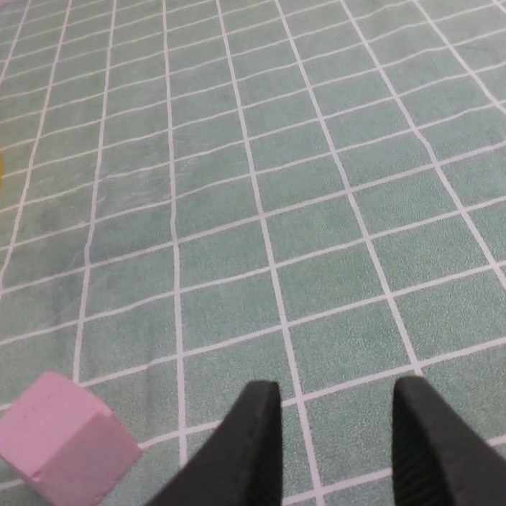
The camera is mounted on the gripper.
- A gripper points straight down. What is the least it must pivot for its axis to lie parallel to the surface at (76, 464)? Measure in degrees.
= 1
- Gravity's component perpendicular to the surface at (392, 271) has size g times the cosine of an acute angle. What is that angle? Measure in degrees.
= 0
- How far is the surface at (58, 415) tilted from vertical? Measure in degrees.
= 89
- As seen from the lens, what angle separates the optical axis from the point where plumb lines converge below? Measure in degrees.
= 50
